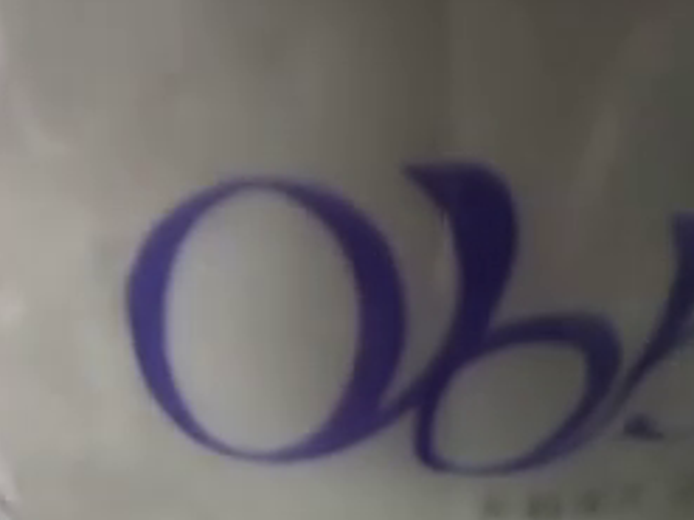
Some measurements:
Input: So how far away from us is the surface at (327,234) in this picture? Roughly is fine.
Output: Approximately 5 cm.
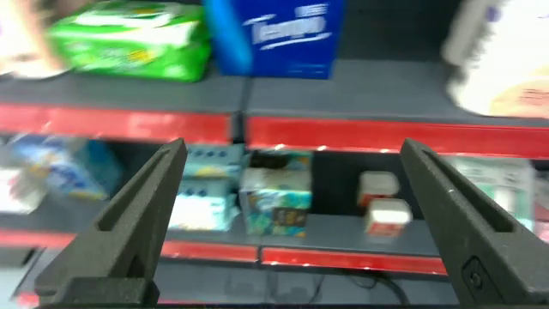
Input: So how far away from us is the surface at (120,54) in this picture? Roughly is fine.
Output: Approximately 37 cm.
